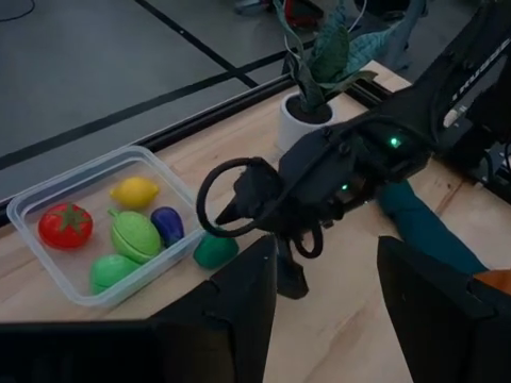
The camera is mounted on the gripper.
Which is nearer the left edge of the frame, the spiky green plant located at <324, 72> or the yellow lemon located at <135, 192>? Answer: the yellow lemon
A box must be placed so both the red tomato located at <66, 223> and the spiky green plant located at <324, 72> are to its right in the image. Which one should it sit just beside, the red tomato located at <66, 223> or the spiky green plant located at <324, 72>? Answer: the red tomato
